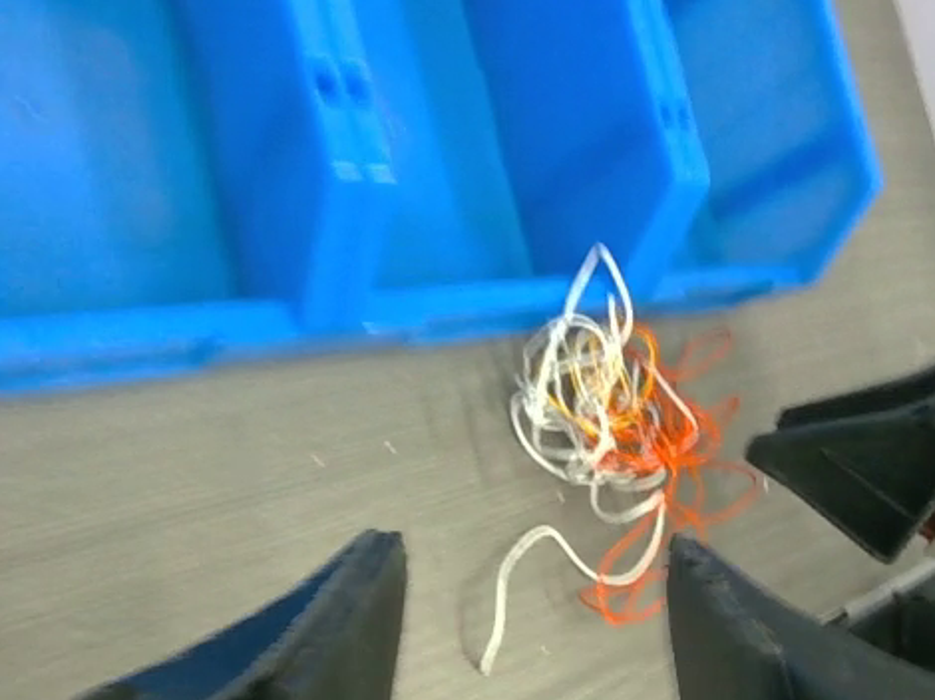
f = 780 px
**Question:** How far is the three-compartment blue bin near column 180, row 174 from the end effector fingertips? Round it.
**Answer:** Something like 26 cm.

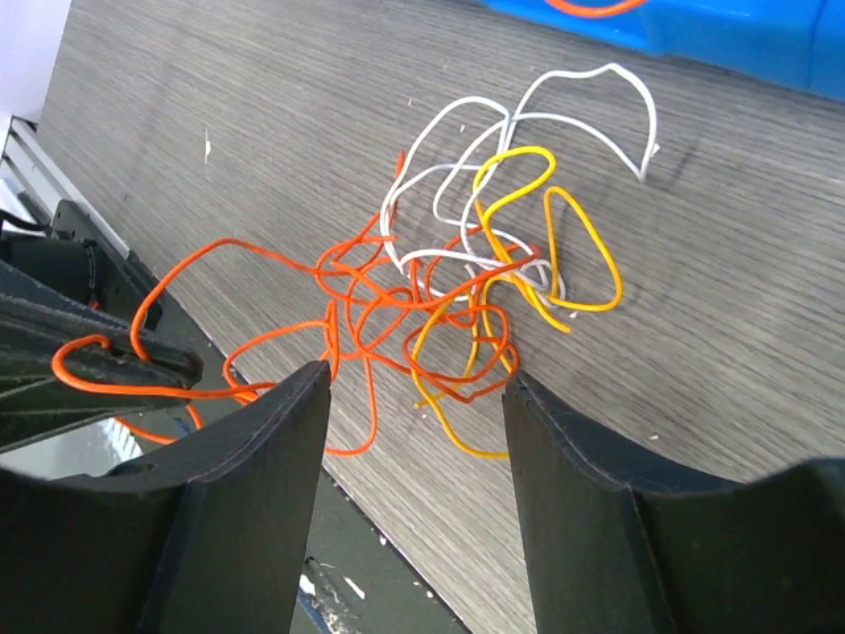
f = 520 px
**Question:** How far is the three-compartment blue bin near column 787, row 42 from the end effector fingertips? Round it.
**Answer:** Something like 12 cm.

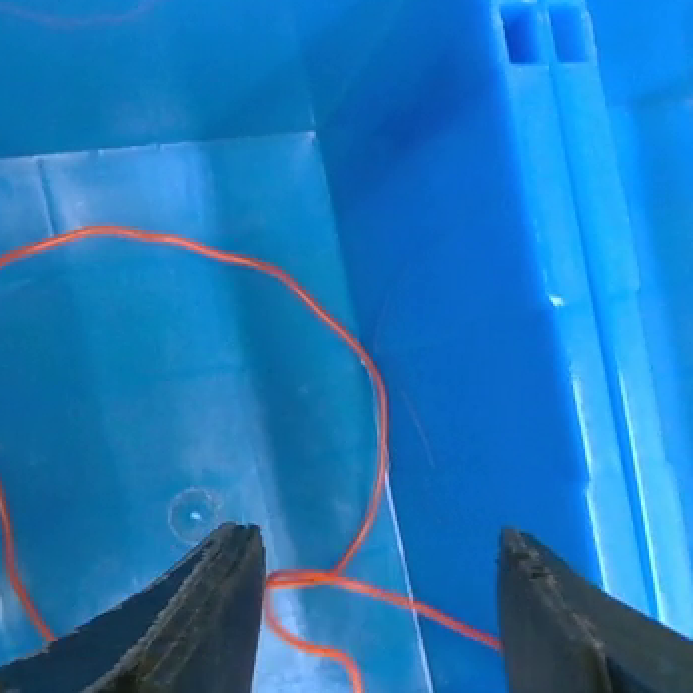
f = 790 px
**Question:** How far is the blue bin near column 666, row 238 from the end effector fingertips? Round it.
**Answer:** Something like 20 cm.

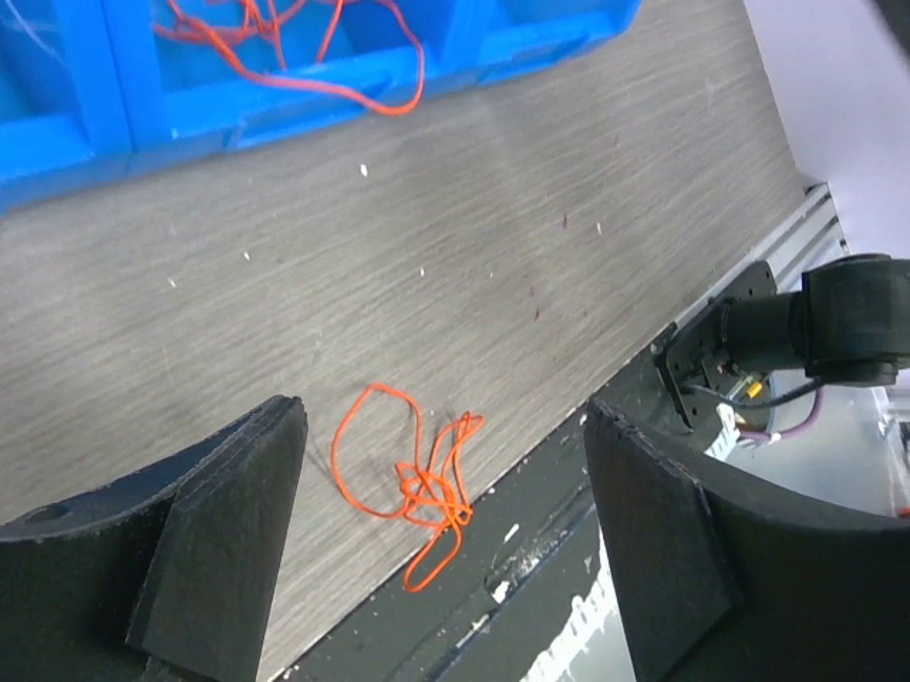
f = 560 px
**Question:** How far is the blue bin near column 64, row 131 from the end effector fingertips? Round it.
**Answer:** Something like 15 cm.

